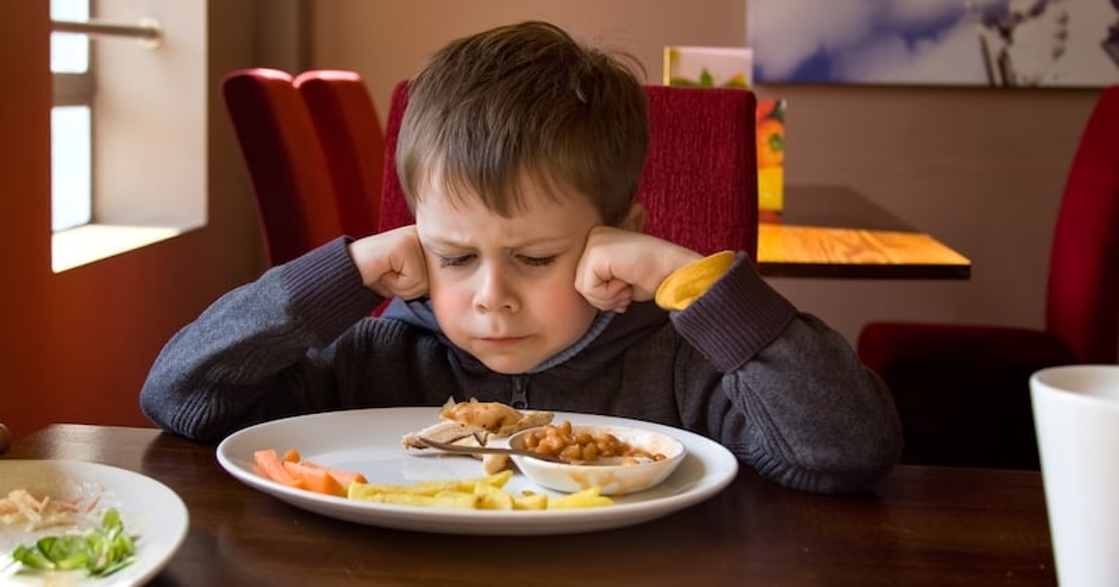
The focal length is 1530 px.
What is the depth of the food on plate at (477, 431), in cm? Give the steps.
Endpoints: (402, 443), (553, 414)
Actual size ≈ 11.4 cm
Size in the image = √((553 − 402)² + (443 − 414)²) = 154 px
Depth = focal length × actual size / size in the image = 1530 × 11.4 / 154 = 113.3 cm
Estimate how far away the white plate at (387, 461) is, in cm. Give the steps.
Endpoints: (216, 461), (731, 484)
Actual size ≈ 36.4 cm
Size in the image = √((731 − 216)² + (484 − 461)²) = 516 px
Depth = focal length × actual size / size in the image = 1530 × 36.4 / 516 = 107.9 cm
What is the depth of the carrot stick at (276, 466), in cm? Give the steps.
Endpoints: (261, 449), (293, 487)
Actual size ≈ 3.4 cm
Size in the image = √((293 − 261)² + (487 − 449)²) = 50 px
Depth = focal length × actual size / size in the image = 1530 × 3.4 / 50 = 104.0 cm
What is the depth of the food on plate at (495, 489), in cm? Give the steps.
Endpoints: (347, 498), (610, 498)
Actual size ≈ 16.2 cm
Size in the image = 610 − 347 = 263 px
Depth = focal length × actual size / size in the image = 1530 × 16.2 / 263 = 94.2 cm
